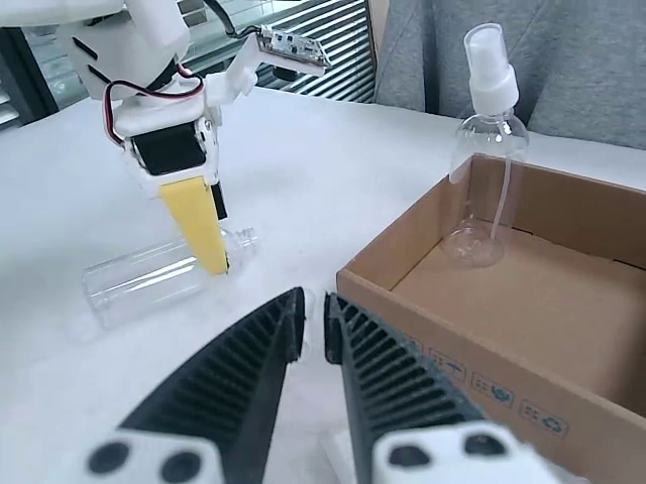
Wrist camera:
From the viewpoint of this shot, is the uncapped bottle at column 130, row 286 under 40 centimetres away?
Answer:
yes
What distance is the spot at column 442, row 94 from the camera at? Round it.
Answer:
roughly 52 centimetres
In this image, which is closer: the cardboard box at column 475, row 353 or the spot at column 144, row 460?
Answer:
the spot at column 144, row 460
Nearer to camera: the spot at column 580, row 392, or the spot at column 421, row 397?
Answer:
the spot at column 421, row 397
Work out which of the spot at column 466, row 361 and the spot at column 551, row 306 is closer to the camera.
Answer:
the spot at column 466, row 361
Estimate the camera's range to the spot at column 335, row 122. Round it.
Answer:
roughly 50 centimetres
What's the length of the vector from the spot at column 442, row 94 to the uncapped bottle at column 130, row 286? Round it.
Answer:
roughly 39 centimetres
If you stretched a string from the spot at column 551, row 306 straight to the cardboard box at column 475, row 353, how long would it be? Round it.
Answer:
roughly 11 centimetres
